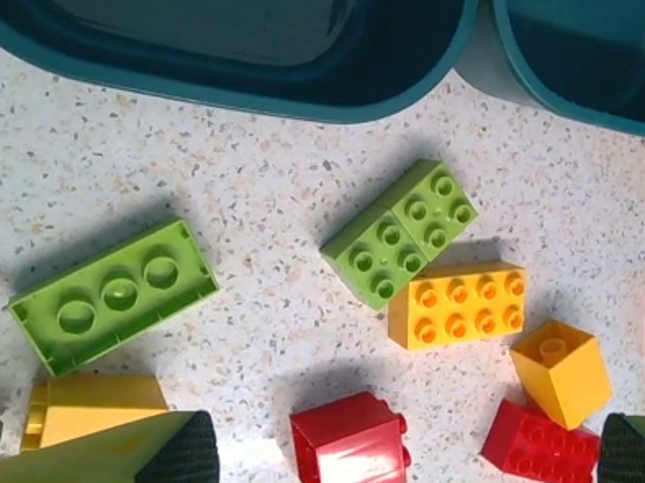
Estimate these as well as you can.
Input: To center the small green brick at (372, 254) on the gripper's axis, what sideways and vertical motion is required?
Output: 0.6 in left / 2.4 in down
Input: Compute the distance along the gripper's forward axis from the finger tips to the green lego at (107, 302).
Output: roughly 4.7 in
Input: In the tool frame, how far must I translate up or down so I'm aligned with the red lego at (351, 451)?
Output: 5.2 in down
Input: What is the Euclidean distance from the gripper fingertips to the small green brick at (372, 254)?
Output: roughly 6.6 in
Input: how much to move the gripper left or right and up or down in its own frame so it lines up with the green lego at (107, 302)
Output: 4.3 in left / 2.3 in down
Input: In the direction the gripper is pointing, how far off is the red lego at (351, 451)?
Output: roughly 4.7 in
